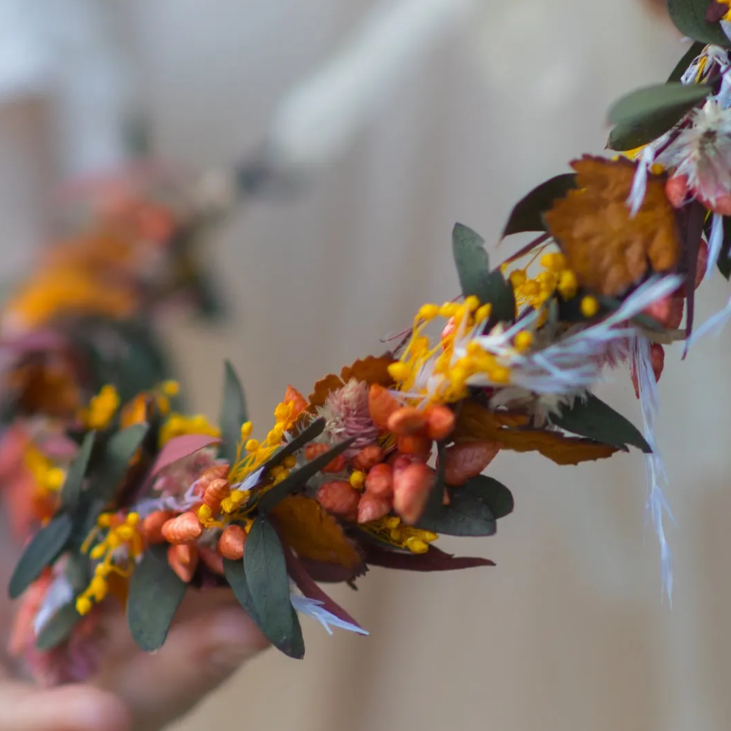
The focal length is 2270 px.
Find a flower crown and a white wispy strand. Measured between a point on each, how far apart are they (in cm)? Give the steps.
Flower crown: at (560, 262), depth ≈ 43.8 cm
White wispy strand: at (654, 462), depth ≈ 44.1 cm
Gap in the image plane ≈ 4.3 cm
Depth gap = 44.1 - 43.8 = 0.3 cm
Distance = √(gap in the image plane² + depth gap²) = √(4.3² + 0.3²) = 4.3 cm
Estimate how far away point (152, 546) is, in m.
0.468
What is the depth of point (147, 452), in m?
0.492
